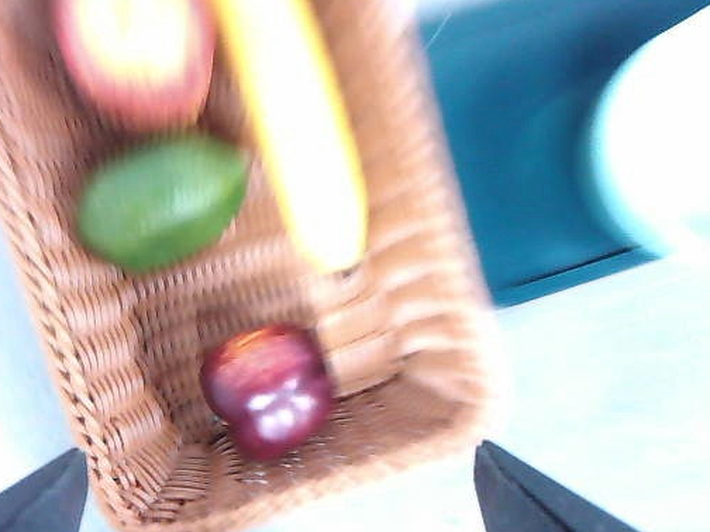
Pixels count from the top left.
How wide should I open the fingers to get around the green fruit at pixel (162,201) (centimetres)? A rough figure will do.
6 centimeters
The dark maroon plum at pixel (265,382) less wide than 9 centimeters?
yes
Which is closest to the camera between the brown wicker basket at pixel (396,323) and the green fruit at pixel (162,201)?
the green fruit
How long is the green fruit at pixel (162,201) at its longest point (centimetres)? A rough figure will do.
8 centimeters
